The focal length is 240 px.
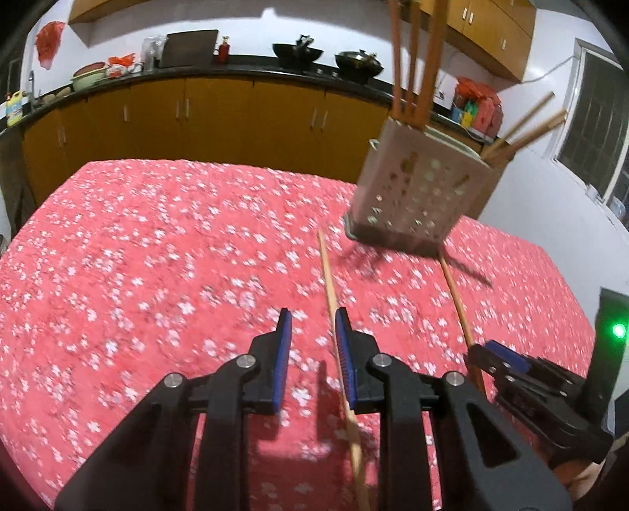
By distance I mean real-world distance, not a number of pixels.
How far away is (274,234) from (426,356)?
192mm

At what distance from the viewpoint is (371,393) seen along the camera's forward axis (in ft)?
0.222

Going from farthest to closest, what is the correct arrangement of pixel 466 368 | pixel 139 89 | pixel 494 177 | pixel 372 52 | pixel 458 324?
pixel 494 177
pixel 372 52
pixel 139 89
pixel 458 324
pixel 466 368

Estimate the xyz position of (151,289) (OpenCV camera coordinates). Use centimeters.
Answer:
(-13.5, 2.7, 16.8)

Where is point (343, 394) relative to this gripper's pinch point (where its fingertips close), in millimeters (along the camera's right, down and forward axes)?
(21, 61, 17)

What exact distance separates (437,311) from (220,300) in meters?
0.207

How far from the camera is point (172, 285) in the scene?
0.580ft

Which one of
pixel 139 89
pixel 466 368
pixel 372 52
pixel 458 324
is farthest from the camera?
pixel 372 52

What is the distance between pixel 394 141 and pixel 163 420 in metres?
0.237

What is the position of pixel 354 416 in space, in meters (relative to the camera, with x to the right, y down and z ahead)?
(0.028, 0.109, 0.136)

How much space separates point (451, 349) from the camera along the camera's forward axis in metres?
0.192

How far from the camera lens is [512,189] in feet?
4.459

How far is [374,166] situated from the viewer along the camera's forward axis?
0.221 m

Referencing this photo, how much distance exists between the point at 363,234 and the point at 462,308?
0.480 feet

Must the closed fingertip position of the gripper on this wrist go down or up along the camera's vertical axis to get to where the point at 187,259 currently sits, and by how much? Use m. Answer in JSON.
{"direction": "up", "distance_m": 0.032}

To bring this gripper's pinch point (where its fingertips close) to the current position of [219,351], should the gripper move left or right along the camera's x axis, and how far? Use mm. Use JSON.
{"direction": "left", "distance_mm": 66}

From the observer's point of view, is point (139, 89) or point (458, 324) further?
point (139, 89)

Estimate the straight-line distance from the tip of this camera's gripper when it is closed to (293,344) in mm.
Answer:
51

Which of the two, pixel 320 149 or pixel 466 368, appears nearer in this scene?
pixel 466 368

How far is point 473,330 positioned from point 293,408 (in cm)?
20.5

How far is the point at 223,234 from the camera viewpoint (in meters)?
0.235

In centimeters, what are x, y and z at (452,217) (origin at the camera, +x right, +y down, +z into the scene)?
(16.3, -4.6, 24.9)

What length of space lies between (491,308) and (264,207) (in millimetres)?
317

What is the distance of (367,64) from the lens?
1.076 m

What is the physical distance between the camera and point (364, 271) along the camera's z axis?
0.243m

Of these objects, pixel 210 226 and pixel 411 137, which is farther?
pixel 210 226

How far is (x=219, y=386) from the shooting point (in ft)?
0.210
